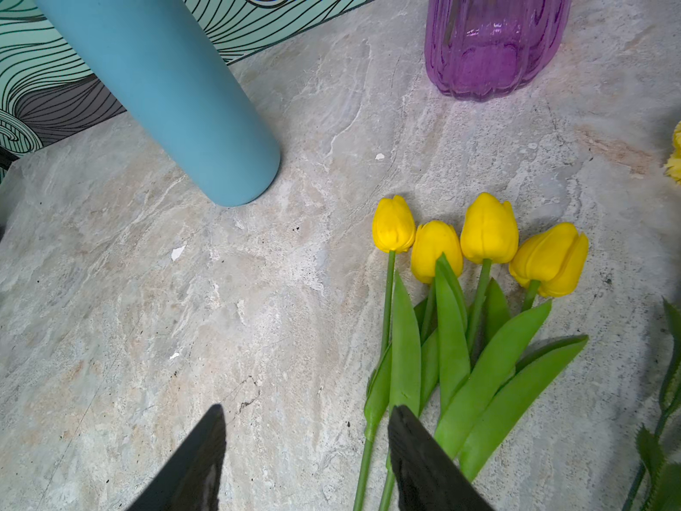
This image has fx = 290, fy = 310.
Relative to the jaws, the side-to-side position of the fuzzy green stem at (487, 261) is 4.9 in right.
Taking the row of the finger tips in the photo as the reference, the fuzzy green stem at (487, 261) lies above it.
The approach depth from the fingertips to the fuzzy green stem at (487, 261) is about 4.6 in.
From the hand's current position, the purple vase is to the right.
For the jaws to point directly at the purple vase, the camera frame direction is up.
